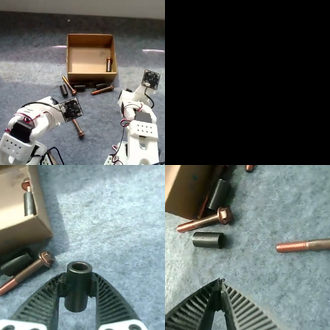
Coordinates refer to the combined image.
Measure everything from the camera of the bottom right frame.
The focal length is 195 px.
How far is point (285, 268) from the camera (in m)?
0.19
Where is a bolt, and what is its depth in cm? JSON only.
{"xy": [205, 222], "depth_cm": 22.4}
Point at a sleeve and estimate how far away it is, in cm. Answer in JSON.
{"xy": [208, 240], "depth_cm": 21.4}
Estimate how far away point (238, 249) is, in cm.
21.6
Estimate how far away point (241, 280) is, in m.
0.21
